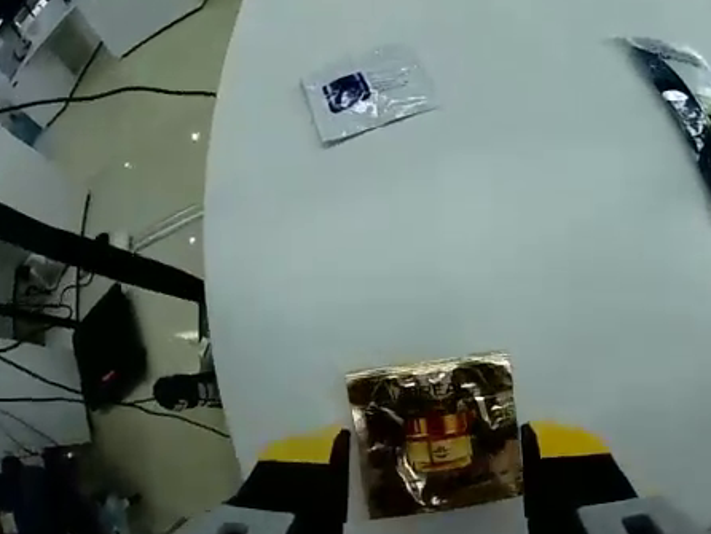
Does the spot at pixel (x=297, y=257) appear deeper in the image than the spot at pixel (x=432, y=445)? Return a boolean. True
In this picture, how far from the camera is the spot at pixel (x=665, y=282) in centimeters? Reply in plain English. 10.4 centimetres from the camera.
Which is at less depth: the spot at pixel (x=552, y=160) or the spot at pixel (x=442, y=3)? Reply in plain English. That's the spot at pixel (x=552, y=160).
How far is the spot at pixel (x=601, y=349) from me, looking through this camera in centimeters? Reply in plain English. Estimated at 10.6 centimetres.
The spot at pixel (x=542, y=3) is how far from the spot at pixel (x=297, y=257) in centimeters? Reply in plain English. I'd say 24.5 centimetres.
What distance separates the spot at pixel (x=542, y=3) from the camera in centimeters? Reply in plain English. 16.2 centimetres.
